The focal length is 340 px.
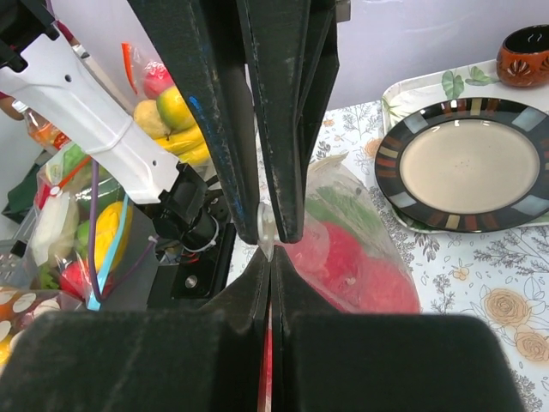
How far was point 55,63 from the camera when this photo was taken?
30.5 centimetres

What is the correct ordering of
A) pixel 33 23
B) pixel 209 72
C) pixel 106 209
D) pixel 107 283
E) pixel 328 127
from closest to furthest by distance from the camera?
1. pixel 209 72
2. pixel 33 23
3. pixel 107 283
4. pixel 106 209
5. pixel 328 127

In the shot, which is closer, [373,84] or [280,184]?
[280,184]

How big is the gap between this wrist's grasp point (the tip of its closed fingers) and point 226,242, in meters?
0.381

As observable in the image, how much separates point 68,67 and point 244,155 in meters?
0.301

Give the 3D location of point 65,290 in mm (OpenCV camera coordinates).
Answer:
(-305, 118, 487)

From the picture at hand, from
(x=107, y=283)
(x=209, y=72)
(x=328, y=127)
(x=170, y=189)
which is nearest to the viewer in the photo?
(x=209, y=72)

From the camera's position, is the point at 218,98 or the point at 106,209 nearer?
the point at 218,98

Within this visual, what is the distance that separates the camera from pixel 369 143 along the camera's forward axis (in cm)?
54.2

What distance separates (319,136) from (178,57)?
0.524 metres

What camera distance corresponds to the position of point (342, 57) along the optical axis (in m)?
0.583

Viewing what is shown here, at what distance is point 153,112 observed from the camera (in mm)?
602

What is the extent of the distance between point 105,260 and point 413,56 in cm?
58.2

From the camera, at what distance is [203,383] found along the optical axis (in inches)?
1.22

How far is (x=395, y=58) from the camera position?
570mm

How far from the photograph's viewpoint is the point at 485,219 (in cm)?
37.8

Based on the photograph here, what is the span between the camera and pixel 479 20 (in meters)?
0.505

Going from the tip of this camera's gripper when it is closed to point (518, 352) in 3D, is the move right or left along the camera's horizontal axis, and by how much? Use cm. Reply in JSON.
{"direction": "right", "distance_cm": 23.5}

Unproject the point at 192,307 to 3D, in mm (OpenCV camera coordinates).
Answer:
(-116, 138, 475)

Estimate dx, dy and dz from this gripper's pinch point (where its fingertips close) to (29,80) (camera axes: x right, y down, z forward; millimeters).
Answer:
(-213, -132, 142)

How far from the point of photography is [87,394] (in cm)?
2.9

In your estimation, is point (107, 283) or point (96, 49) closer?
point (107, 283)

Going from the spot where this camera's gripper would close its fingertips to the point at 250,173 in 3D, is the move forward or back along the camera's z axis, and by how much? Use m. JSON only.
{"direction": "back", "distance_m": 0.035}

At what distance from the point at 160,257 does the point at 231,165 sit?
0.487 meters

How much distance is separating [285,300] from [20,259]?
80.7 cm

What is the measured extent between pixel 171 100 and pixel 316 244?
47.1 centimetres

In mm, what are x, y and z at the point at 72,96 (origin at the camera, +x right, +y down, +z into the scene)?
(-194, -108, 319)
